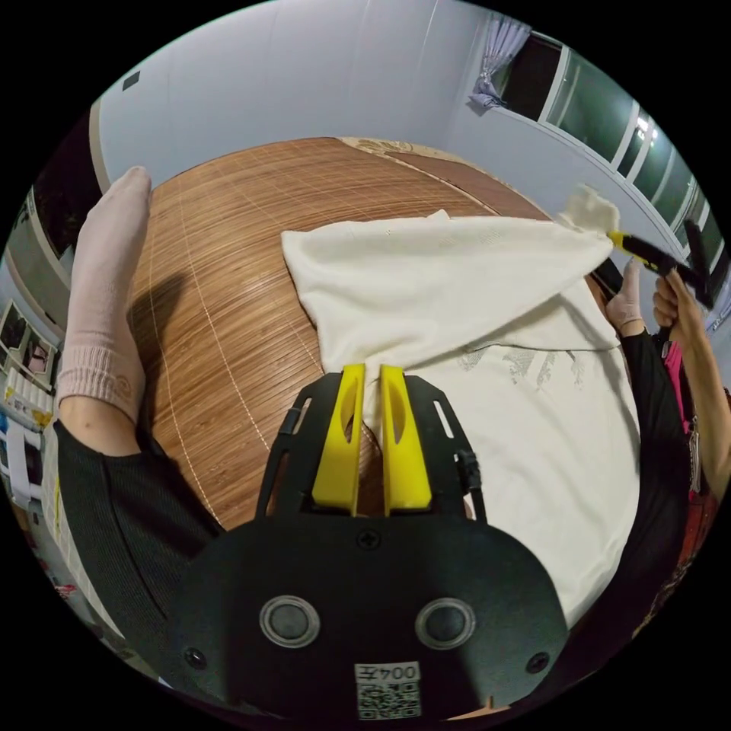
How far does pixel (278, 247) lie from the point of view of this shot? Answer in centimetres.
25.5 centimetres.
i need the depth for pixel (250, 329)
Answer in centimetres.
Around 20.3 centimetres.
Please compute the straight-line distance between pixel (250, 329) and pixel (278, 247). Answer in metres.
Approximately 0.139 metres.
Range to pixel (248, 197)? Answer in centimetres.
The camera is 33.2 centimetres from pixel (248, 197).
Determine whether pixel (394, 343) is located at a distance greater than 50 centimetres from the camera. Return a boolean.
false
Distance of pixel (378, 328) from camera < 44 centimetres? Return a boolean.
true
